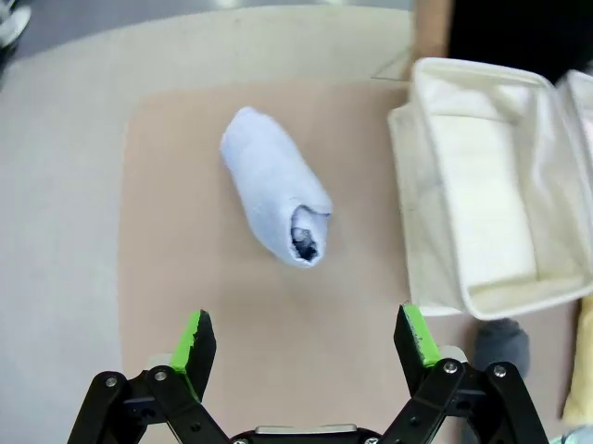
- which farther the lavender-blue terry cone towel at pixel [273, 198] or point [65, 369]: point [65, 369]
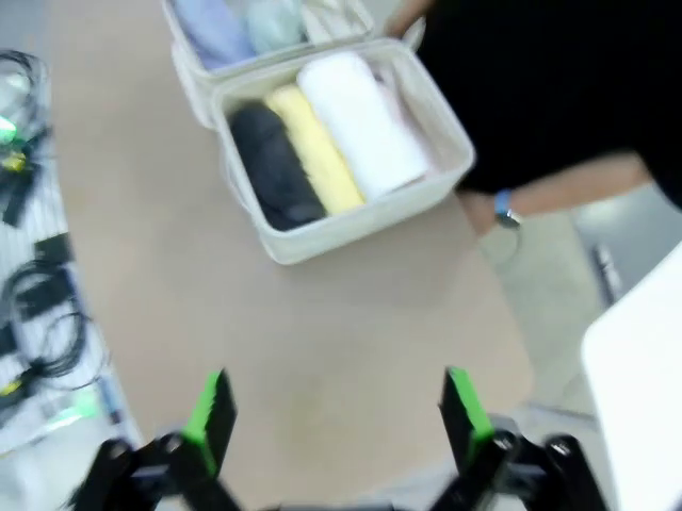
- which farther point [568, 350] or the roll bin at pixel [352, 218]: point [568, 350]
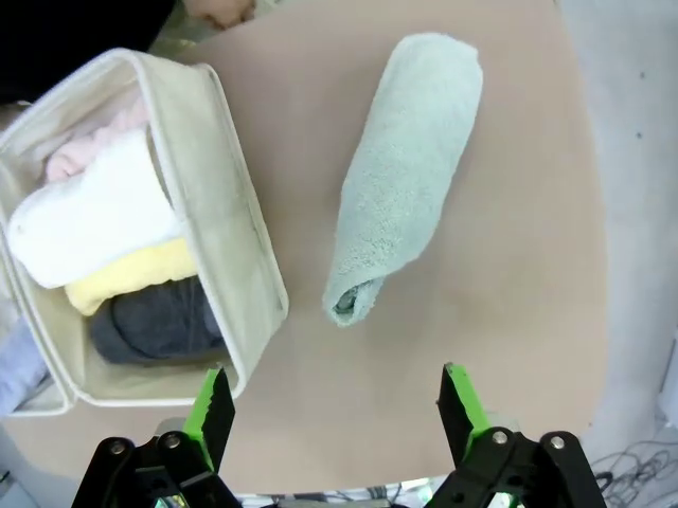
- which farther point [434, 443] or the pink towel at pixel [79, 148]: point [434, 443]
